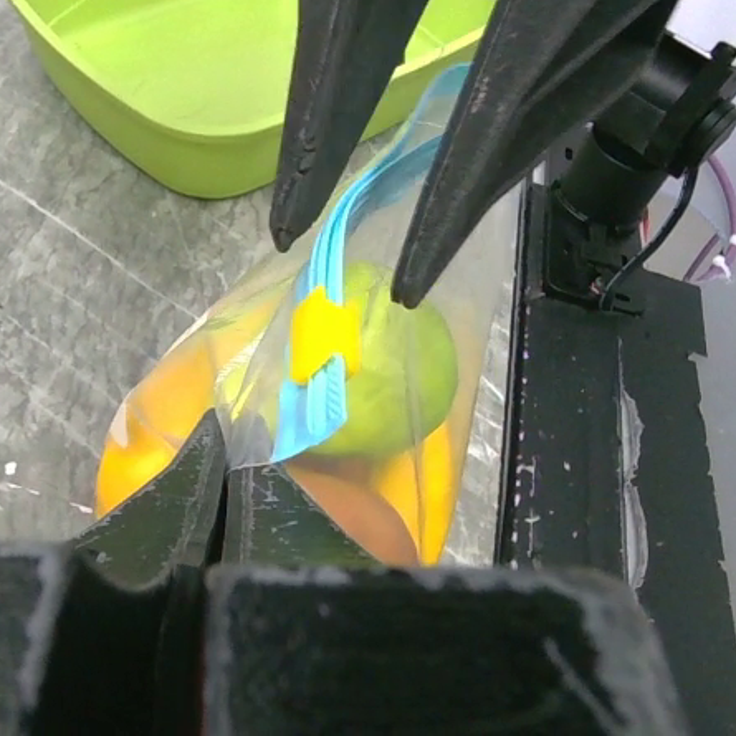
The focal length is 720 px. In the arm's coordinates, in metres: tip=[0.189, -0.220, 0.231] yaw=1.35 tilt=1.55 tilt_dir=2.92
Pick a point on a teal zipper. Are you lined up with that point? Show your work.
Teal zipper: at (308, 397)
Where the gripper would land if it went straight down: (238, 427)
Error right in the picture ≈ 0.012 m
Error up in the picture ≈ -0.008 m, ignoring height (the point only appears above the landing spot because of the viewpoint)
Picture right, in the arm's axes = (cos(yaw), sin(yaw)) = (cos(1.35), sin(1.35)) = (0.219, 0.976)
Picture up, in the arm's axes = (-sin(yaw), cos(yaw)) = (-0.976, 0.219)
Move = error right × picture right + error up × picture up = 0.012 × (0.219, 0.976) + (-0.008) × (-0.976, 0.219) = (0.010, 0.010) m
Goal = tip + move = (0.189, -0.220) + (0.010, 0.010) = (0.199, -0.210) m
Length of the move = √(0.010² + 0.010²) = 0.014 m
Lined up (within 0.02 m)? 0.014 < 0.02, so yes
